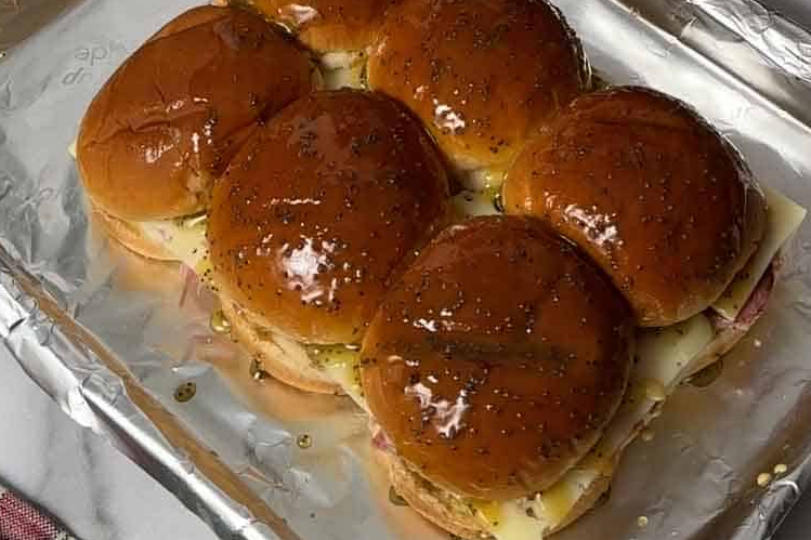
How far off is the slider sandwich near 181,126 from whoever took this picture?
0.79 m.

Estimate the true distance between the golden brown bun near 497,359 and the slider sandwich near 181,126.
0.15 m.

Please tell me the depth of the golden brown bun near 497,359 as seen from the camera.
0.72 m.

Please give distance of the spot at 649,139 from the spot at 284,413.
0.16 m.

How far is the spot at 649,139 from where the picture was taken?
0.76 m.

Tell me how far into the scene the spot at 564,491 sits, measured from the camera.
0.73 m.

